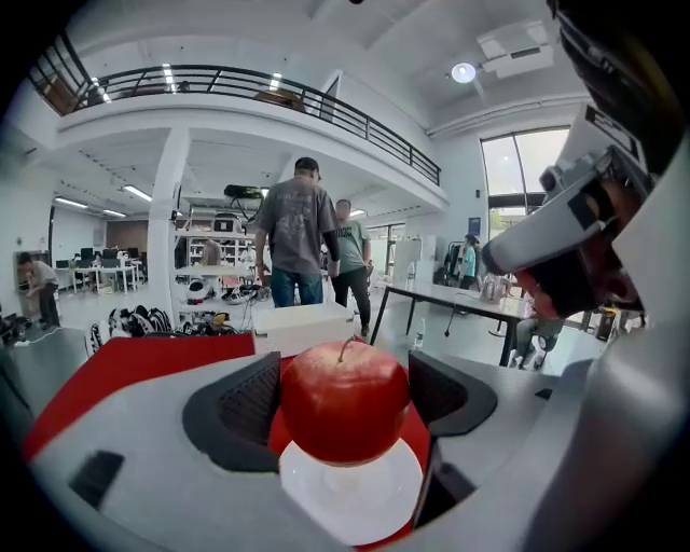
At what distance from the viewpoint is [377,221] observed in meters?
5.64

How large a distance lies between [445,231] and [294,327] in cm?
460.3

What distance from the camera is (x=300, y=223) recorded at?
1057 millimetres

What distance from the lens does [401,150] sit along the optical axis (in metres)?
3.00

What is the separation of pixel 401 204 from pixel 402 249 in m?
1.31

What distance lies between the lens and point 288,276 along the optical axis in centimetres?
111.4

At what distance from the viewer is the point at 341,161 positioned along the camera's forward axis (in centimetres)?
203.5

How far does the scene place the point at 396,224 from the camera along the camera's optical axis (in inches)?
213.71

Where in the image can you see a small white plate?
(350, 502)

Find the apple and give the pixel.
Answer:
(346, 401)

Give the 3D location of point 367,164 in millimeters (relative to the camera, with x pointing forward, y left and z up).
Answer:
(2233, -344, 1693)

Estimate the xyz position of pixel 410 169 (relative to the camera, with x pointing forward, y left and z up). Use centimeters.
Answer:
(269.5, -125.4, 199.8)

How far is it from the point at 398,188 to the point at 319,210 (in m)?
2.33

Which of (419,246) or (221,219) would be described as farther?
(419,246)

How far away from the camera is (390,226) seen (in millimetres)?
5704

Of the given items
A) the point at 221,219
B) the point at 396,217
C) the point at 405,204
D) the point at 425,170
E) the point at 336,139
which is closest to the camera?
the point at 221,219

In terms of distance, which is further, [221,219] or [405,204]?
[405,204]

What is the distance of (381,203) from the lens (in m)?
4.34

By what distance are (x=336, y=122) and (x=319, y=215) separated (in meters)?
2.32
